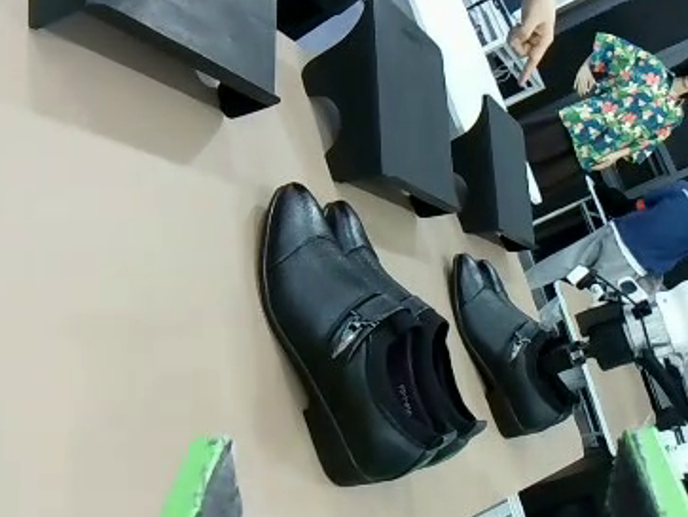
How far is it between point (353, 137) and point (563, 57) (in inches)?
171.78

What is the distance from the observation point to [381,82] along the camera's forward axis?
75.7cm

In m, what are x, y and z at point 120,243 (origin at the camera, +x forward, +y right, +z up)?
(0.450, -0.152, 0.010)

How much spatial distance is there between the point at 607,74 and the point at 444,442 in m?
3.198

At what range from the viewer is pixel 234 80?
0.538 metres

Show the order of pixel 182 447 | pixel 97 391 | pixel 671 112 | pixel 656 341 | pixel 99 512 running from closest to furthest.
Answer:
1. pixel 99 512
2. pixel 97 391
3. pixel 182 447
4. pixel 656 341
5. pixel 671 112

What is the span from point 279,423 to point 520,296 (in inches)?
32.15

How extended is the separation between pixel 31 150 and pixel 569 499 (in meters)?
2.379

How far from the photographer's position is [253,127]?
0.655 m

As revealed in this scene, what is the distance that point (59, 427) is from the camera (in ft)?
1.158

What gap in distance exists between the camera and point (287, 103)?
74.0 cm

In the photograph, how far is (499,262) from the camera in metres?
1.204

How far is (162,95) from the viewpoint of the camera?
0.548 metres

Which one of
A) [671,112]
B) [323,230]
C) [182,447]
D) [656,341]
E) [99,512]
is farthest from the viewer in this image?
[671,112]

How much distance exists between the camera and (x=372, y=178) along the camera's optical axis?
75.2cm

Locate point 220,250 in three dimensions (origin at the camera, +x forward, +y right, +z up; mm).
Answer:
(541, -98, 6)

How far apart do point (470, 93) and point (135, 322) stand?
1432 mm

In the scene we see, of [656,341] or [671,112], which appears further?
[671,112]

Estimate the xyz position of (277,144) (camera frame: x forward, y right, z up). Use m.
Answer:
(0.687, -0.068, 0.114)

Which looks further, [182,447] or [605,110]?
[605,110]

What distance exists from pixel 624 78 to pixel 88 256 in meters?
3.256

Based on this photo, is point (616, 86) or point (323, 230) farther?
point (616, 86)

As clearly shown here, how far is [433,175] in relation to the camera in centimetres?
84.9
